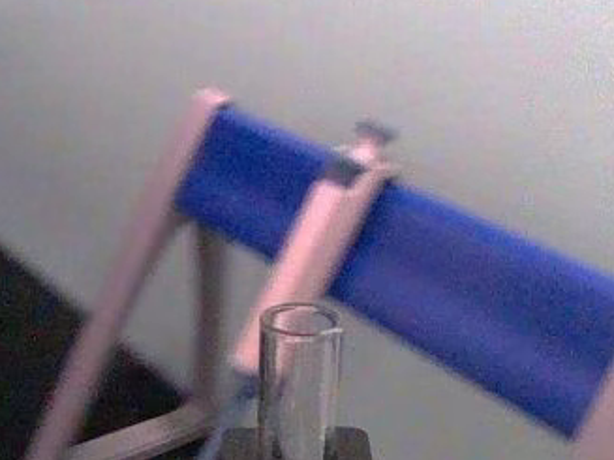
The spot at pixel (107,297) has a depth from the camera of 0.449 m.
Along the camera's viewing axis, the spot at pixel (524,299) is 0.329 m out.
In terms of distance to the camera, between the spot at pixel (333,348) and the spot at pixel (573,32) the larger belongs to the spot at pixel (573,32).
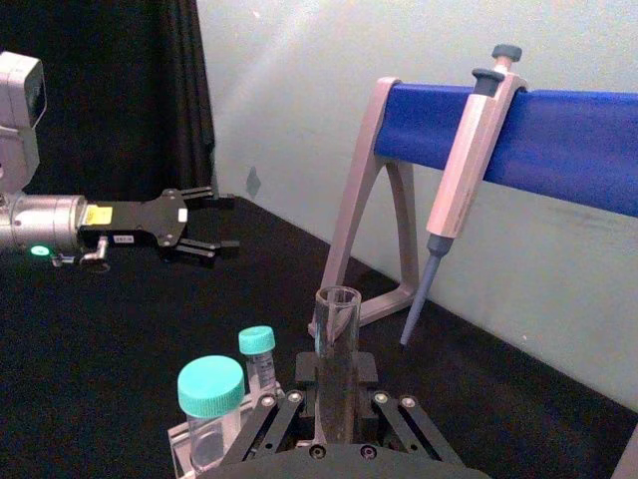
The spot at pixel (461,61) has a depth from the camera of 0.420 m.
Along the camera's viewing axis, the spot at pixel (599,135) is 0.235 m out.
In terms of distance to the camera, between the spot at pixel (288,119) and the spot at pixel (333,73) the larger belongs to the spot at pixel (288,119).
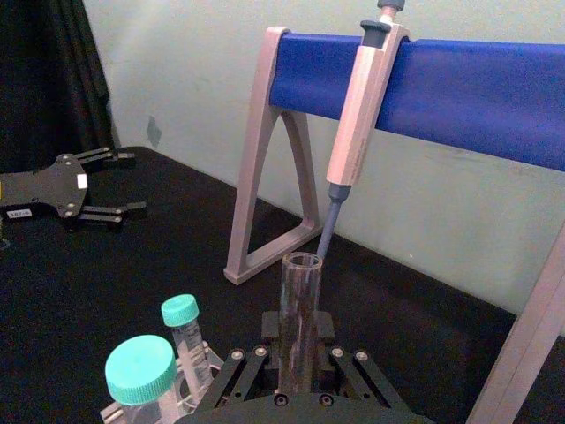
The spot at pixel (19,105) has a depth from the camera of 0.805 m.
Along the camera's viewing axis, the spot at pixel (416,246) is 0.435 m out.
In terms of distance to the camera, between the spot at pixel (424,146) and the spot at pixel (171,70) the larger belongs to the spot at pixel (171,70).
